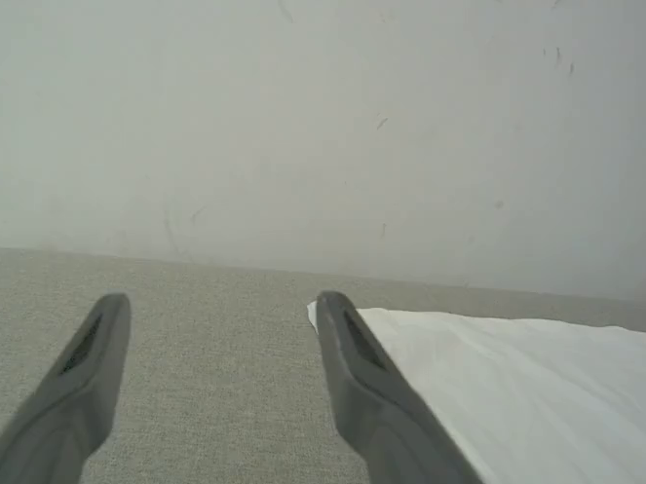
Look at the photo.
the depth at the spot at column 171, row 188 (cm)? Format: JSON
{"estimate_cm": 57}

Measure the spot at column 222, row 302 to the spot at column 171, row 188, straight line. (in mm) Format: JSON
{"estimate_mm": 248}

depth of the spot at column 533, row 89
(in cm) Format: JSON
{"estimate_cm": 54}

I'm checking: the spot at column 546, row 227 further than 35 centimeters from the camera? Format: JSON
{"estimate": true}

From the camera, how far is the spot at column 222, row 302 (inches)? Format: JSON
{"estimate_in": 15}

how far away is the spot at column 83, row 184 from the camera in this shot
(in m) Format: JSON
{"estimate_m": 0.56}

